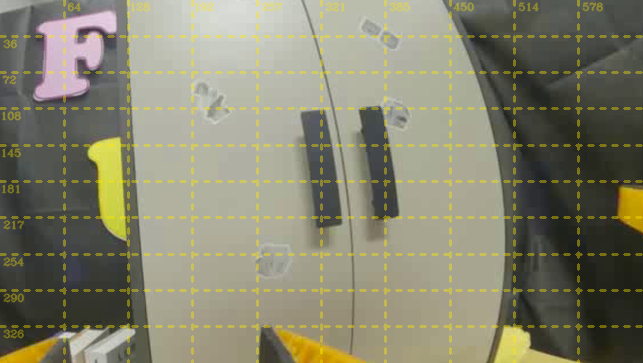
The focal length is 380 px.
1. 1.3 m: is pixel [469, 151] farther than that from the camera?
no
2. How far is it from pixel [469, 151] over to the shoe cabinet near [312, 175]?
Around 0.265 m.
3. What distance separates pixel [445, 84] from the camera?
The depth is 0.535 m.
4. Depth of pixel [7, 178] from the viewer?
The depth is 0.777 m.
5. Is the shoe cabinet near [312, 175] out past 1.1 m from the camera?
no
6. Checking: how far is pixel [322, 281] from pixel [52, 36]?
~1.204 m
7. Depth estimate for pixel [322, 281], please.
Its depth is about 0.454 m.
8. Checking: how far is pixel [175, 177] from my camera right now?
About 0.424 m from the camera.
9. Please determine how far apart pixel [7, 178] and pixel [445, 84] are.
Best guess: 1.134 m.
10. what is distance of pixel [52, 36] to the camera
About 0.896 m from the camera.
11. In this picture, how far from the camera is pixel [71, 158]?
I'd say 0.868 m.
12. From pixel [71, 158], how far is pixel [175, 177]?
Looks like 0.691 m.
